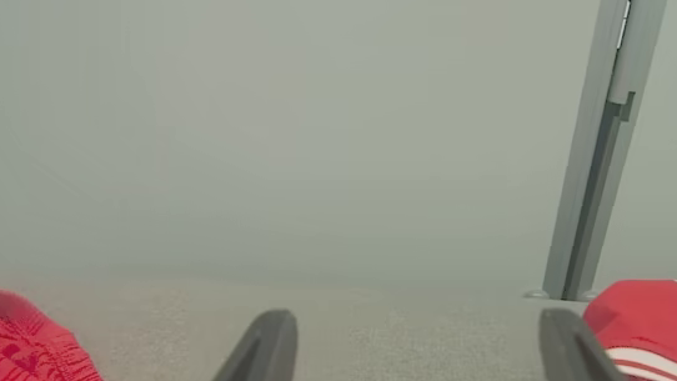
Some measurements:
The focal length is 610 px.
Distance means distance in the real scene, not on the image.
Q1. What's the straight distance from the point at (x=434, y=160) over to the point at (x=646, y=374)? No need to be exact.
A1. 48 centimetres

Q2. Taking the point at (x=646, y=374) as the closer one, how much farther is the point at (x=513, y=105)? No need to be exact.
A2. 45 centimetres

Q3. Let me know the depth of the point at (x=387, y=94). No need to be exact.
A3. 70 centimetres

Q4. How much more distant from the viewpoint is the point at (x=434, y=160) than the point at (x=671, y=329)? No need to be exact.
A4. 45 centimetres

Q5. Where along the depth axis is the point at (x=380, y=297), counting from the camera? No need to be exact.
A5. 45 centimetres

Q6. distance camera the point at (x=431, y=119)
No need to be exact.
A6. 70 centimetres

Q7. Not the pixel distance, the real one: how far is the point at (x=671, y=329) from the point at (x=387, y=94)? No need to be exact.
A7. 47 centimetres

